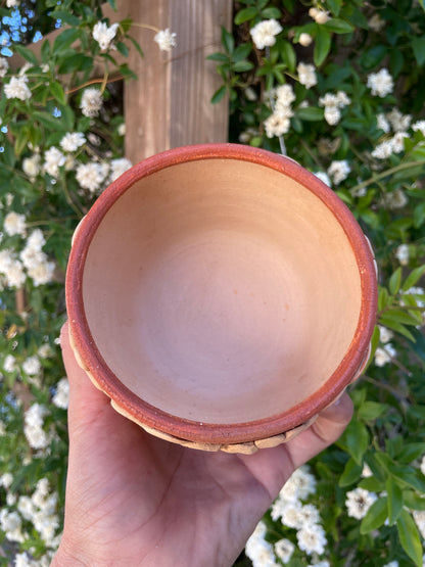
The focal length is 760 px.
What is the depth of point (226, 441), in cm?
28.0
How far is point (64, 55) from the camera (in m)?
0.38
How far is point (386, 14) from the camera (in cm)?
41.7
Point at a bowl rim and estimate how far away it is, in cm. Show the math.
Position in the image: (219, 428)
Endpoints: (68, 269), (369, 333)
Span in pixels = √((369 − 68)² + (333 − 269)²) = 308 px
True span ≈ 11.6 cm
Depth = focal length × true span ÷ span in pixels = 760 × 11.6 ÷ 308 = 28.6 cm
